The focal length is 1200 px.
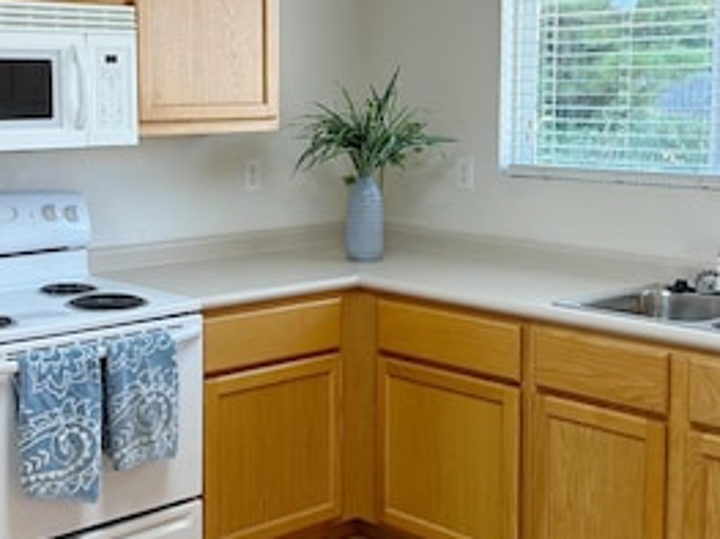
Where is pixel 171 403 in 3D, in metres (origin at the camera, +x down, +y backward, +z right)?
(0.34, -3.07, -0.49)

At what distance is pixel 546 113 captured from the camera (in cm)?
394

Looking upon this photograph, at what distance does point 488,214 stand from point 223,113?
1.03 meters

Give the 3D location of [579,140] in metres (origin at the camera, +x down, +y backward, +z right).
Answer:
(-0.41, -3.86, 0.70)

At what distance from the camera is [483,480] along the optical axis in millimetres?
3422

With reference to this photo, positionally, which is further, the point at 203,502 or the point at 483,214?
the point at 483,214

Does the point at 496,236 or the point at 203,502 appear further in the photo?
the point at 496,236

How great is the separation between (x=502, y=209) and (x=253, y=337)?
1.08 meters

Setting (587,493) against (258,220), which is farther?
(258,220)

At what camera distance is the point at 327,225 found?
4392 millimetres

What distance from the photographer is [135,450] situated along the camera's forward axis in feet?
9.80

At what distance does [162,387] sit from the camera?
3038 millimetres

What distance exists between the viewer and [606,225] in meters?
3.76

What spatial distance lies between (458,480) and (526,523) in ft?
0.82

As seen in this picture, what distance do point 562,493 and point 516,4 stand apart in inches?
64.5

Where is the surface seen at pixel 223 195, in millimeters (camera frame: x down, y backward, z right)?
(-251, -4024, -465)

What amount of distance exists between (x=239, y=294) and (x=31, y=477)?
2.68 ft

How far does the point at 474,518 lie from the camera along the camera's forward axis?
11.3ft

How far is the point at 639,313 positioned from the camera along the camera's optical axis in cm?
341

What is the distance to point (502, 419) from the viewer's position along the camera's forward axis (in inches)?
131

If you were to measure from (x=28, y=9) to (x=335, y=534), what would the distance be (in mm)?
1892
